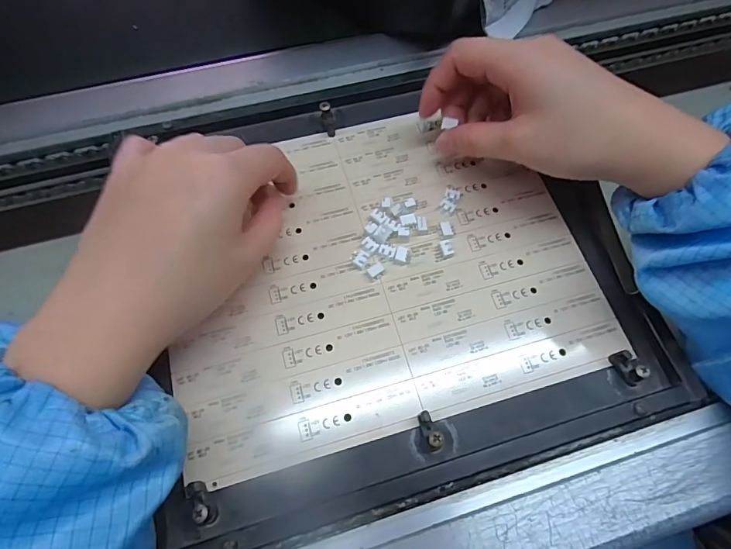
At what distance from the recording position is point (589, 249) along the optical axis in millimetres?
279

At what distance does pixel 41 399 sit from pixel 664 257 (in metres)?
0.27

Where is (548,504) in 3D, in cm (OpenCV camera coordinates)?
(9.1, 11.4, 21.5)

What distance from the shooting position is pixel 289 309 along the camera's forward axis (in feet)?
0.86

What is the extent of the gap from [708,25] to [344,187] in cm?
35.7

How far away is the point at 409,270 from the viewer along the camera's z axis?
0.27 meters

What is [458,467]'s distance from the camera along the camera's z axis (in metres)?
0.23

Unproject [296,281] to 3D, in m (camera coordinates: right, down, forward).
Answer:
(-0.043, 0.004, 0.269)

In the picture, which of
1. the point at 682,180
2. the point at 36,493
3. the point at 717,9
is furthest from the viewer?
the point at 717,9

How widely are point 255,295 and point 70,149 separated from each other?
7.09 inches

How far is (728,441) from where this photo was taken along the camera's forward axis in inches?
9.03

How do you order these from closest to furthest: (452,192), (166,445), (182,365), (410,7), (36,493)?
(36,493) < (166,445) < (182,365) < (452,192) < (410,7)

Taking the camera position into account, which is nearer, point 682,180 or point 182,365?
point 682,180

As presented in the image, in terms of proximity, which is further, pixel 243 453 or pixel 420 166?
pixel 420 166

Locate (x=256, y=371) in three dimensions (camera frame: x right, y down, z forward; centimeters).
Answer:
(-6.2, 5.5, 24.8)

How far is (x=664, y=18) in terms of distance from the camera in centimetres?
36.4

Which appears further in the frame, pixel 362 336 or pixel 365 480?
pixel 362 336

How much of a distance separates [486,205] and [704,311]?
13.3cm

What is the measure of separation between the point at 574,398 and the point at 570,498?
0.05 meters

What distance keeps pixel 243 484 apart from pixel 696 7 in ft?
1.63

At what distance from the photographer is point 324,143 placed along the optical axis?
1.022 feet

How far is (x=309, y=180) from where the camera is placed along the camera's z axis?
299 mm

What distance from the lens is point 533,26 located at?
1.157 feet
